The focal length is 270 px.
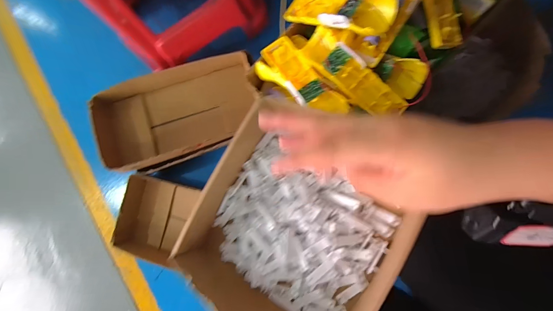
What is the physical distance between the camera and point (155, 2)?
0.864 metres

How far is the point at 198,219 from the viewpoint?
0.929 feet

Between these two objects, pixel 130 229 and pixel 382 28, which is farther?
pixel 130 229

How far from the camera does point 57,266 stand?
81.5 centimetres

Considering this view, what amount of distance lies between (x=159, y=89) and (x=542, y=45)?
823mm

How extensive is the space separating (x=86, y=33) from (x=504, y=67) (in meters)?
1.463

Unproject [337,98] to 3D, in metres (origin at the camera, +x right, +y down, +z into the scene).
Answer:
(0.081, -0.075, 0.355)

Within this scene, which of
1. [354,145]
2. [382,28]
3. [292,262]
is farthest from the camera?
[382,28]

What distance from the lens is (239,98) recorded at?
75.8 centimetres

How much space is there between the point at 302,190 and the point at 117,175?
2.516ft

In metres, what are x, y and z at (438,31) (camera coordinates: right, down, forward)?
(0.220, -0.168, 0.363)

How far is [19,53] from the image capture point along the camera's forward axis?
3.142 feet

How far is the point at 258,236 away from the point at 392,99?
252 mm

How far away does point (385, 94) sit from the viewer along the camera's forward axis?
36.7cm

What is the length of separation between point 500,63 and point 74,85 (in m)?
1.312

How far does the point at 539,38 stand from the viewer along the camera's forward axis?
0.424 m

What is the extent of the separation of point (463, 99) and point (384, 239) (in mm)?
443

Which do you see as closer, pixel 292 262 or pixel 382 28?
pixel 292 262

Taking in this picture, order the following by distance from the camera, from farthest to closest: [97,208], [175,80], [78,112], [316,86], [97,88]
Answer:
1. [97,88]
2. [78,112]
3. [97,208]
4. [175,80]
5. [316,86]

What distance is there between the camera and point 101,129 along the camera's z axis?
0.706 m

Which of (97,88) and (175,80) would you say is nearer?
(175,80)

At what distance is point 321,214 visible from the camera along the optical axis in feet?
0.956

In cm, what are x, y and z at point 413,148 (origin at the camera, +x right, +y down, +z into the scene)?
(7.6, -0.4, 14.9)
